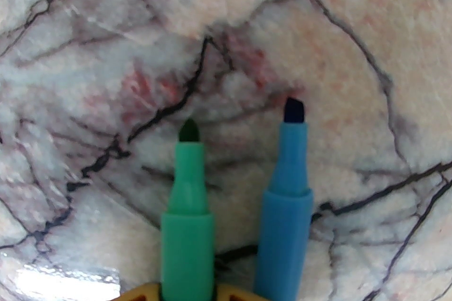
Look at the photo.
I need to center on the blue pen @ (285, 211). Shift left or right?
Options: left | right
right
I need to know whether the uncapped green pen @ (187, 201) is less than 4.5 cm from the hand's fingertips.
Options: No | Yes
Yes
